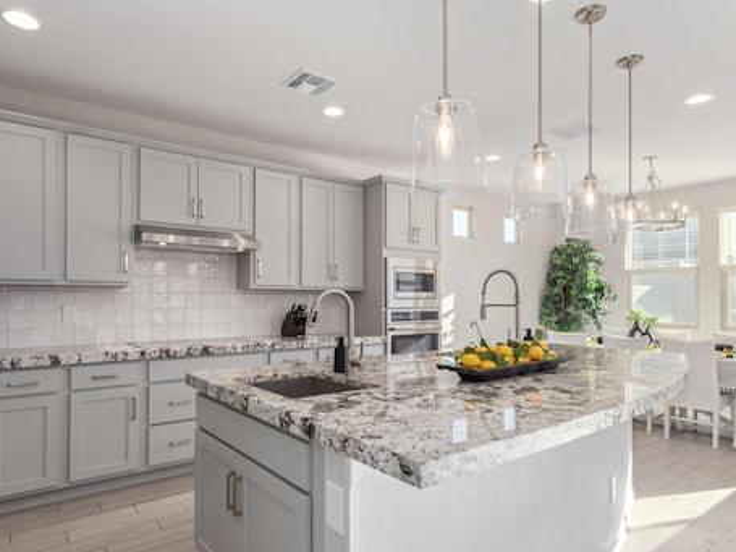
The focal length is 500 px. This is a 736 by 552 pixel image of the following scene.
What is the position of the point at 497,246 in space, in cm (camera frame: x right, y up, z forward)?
(170, 37, 665)

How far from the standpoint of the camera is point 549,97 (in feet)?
11.8

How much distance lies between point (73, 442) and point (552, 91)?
3.86 m

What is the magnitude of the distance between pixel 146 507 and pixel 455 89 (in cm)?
334

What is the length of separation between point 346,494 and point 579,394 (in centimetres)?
85

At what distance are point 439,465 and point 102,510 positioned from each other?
2834 mm

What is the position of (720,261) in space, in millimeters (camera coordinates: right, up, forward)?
(4173, 164, 6021)

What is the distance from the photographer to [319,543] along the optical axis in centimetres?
139

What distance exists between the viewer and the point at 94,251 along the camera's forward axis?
3438 millimetres

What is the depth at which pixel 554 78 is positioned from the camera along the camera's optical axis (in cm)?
327

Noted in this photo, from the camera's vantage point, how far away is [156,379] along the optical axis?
133 inches

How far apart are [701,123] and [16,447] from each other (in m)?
5.35

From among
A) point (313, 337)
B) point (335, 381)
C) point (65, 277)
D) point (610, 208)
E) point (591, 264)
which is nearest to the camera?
point (335, 381)

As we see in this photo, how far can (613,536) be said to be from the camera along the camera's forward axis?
239 centimetres

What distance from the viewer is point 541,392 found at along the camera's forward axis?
5.60 ft

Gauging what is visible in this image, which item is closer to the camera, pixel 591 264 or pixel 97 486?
pixel 97 486

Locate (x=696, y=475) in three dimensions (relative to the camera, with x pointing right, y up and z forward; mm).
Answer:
(2346, -1427, 3582)

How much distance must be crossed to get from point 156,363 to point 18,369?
0.78 m

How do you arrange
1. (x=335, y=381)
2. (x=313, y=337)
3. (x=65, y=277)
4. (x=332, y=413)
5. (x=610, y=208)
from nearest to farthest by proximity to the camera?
1. (x=332, y=413)
2. (x=335, y=381)
3. (x=610, y=208)
4. (x=65, y=277)
5. (x=313, y=337)

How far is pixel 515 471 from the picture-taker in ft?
5.60

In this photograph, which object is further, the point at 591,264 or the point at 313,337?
the point at 591,264

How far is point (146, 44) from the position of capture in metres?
2.83

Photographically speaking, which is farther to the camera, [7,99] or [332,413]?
[7,99]
